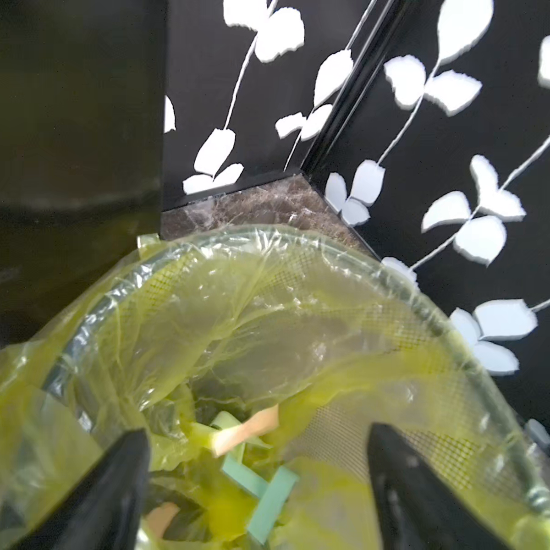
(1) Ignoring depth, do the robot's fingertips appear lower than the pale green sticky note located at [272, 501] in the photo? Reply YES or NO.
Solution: NO.
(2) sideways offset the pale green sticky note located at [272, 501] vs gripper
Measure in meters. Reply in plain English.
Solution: Lining my fingers up with the pale green sticky note located at [272, 501] takes a sideways move of 0.02 meters to the right.
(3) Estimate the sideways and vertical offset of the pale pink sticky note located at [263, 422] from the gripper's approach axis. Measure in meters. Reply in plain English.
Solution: In the gripper's own frame, pointing the fingers straight at the pale pink sticky note located at [263, 422] calls for a shift of 0.01 meters to the right and 0.19 meters down.
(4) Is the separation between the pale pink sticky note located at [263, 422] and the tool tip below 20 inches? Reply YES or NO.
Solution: YES
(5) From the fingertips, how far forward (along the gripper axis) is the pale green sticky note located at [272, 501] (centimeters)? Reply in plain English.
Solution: The gripper's remaining advance to be level with the pale green sticky note located at [272, 501] is 10 centimeters.
